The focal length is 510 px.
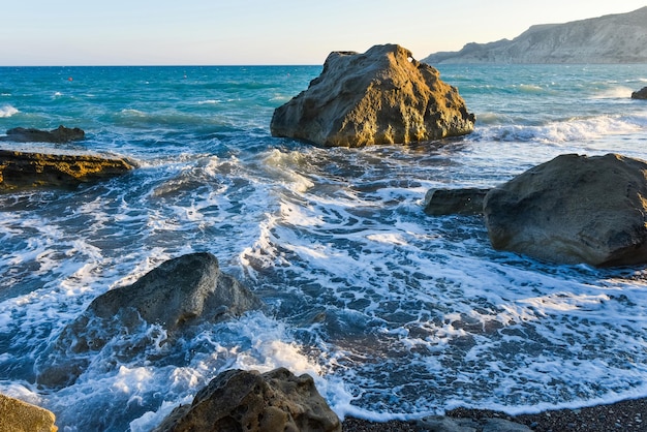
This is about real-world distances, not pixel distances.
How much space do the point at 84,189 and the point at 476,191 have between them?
761 centimetres

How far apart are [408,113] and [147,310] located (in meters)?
12.8

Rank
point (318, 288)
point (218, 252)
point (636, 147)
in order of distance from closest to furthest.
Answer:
point (318, 288) < point (218, 252) < point (636, 147)

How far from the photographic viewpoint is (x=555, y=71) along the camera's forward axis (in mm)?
75875

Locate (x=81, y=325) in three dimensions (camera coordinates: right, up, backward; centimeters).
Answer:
(-217, -98, -460)

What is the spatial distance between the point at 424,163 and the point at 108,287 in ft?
29.6

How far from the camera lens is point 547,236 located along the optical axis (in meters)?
6.59

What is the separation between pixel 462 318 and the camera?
508 cm

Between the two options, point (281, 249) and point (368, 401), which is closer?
point (368, 401)

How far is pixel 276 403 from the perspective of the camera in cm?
284

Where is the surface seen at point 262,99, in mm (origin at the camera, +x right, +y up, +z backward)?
(-3930, 7431, -32781)

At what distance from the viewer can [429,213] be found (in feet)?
27.8

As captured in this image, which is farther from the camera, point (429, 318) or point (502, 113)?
point (502, 113)

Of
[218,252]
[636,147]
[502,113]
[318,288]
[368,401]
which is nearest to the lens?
[368,401]

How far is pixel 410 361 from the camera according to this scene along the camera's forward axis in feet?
14.3

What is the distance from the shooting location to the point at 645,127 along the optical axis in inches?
742

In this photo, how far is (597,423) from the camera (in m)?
3.55

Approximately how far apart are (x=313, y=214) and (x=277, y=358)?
14.9 ft

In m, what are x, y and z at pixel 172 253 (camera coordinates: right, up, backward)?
(-2.01, -0.50, -6.80)

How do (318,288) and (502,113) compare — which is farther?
(502,113)

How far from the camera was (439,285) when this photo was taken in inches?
229

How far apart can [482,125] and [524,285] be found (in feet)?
49.3

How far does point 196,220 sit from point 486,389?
5.67m
